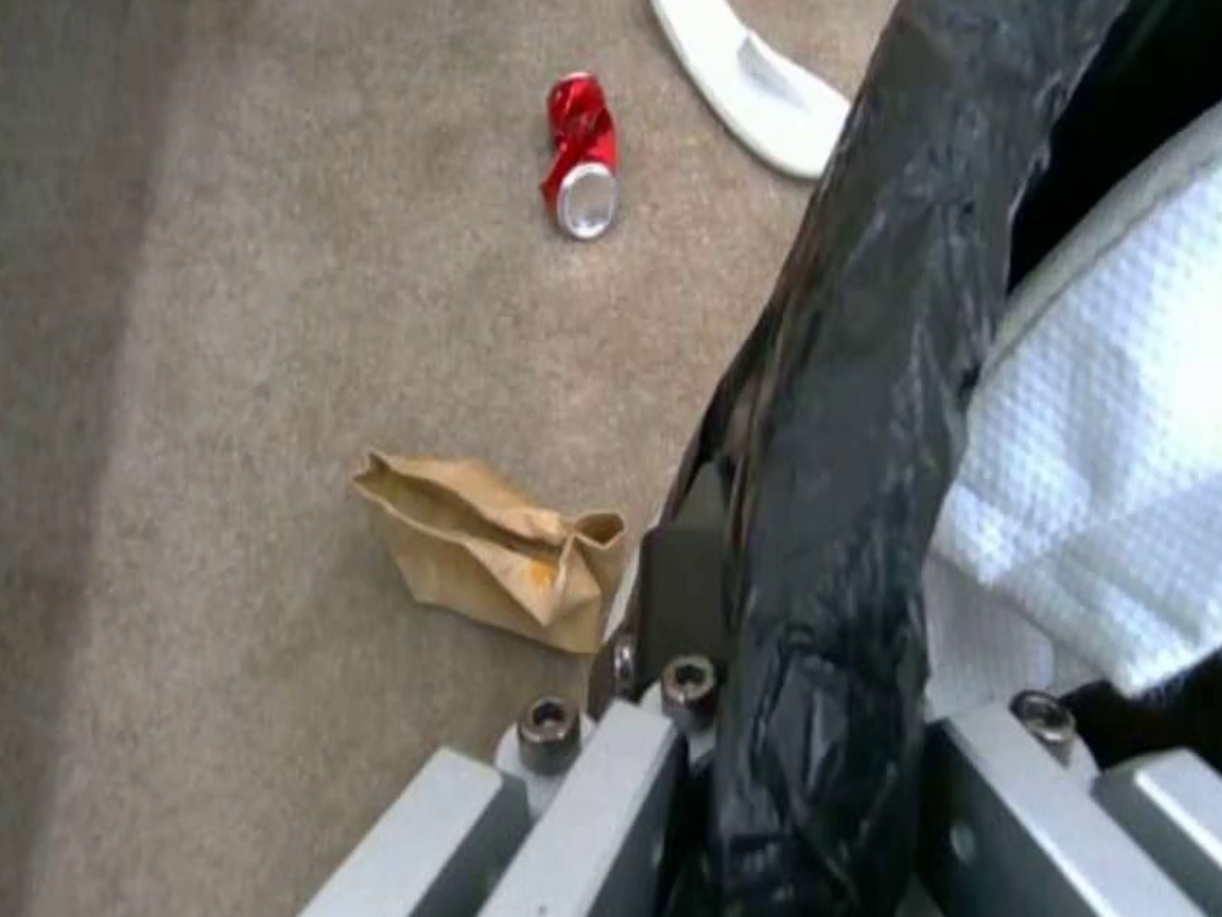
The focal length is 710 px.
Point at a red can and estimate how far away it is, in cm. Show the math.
Position in the image: (579, 185)
Endpoints: (557, 156), (616, 156)
Apparent size = 616 - 557 = 59 px
Real size ~ 5.3 cm
Distance = focal length * real size / apparent size = 710 * 5.3 / 59 = 63.8 cm
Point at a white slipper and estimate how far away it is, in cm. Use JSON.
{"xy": [777, 106], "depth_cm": 66.8}
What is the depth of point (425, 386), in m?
0.55
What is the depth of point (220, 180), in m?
0.60
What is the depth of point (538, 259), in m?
0.61
